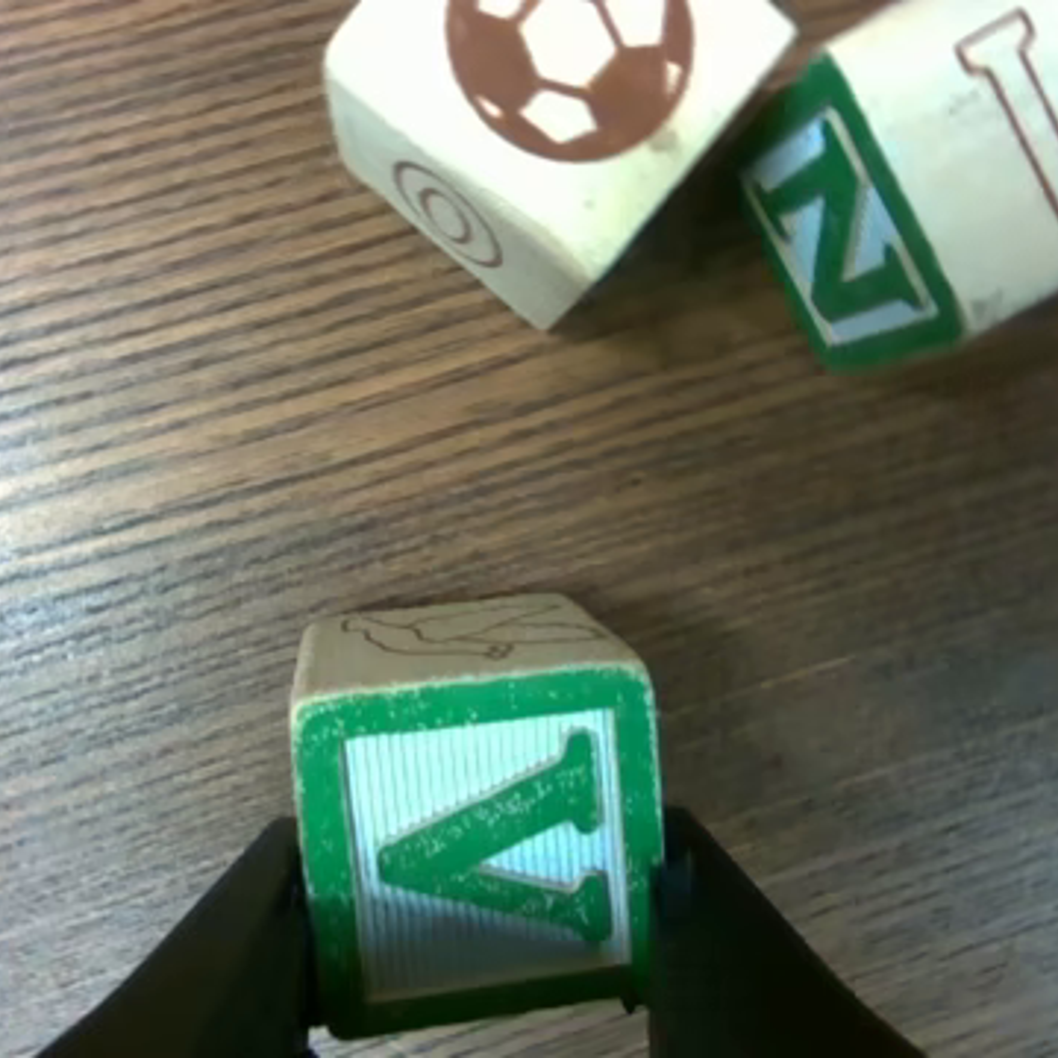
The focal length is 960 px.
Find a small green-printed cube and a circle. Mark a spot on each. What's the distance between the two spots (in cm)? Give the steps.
Small green-printed cube: at (474, 703), depth ≈ 8.0 cm
Circle: at (574, 69), depth ≈ 8.2 cm
Difference across the image ≈ 5.5 cm
Depth difference = 8.2 - 8.0 = 0.2 cm
Straight-line distance = √(difference across the image² + depth difference²) = √(5.5² + 0.2²) = 5.5 cm
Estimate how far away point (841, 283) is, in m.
0.10
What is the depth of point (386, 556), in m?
0.11
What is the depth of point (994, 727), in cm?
11.9
